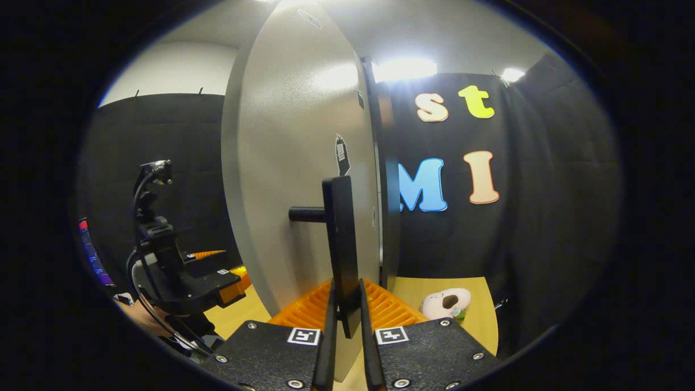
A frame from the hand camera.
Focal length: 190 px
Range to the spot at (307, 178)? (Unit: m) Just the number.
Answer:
0.138
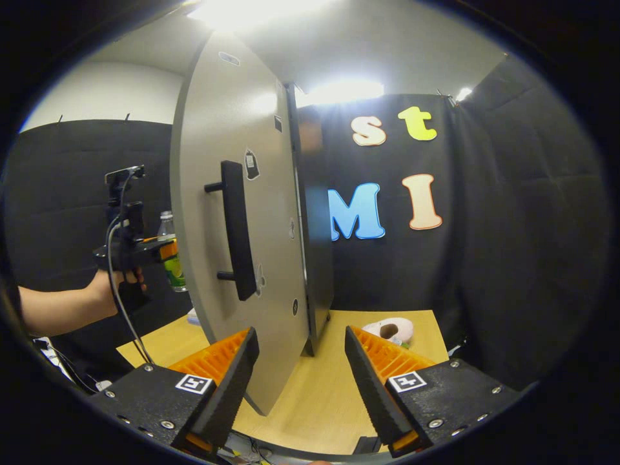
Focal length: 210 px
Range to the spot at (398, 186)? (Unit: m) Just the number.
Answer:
0.917
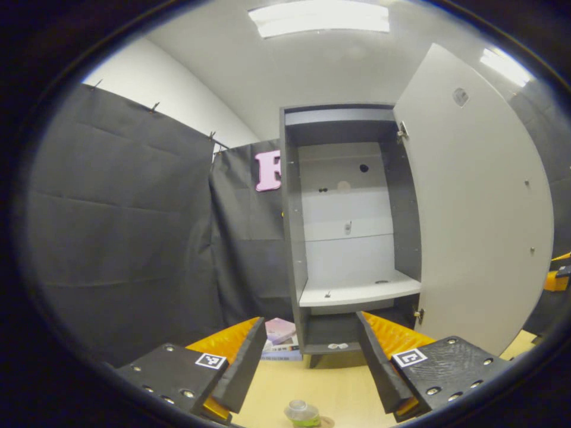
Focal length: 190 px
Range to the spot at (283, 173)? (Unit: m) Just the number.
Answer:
0.512
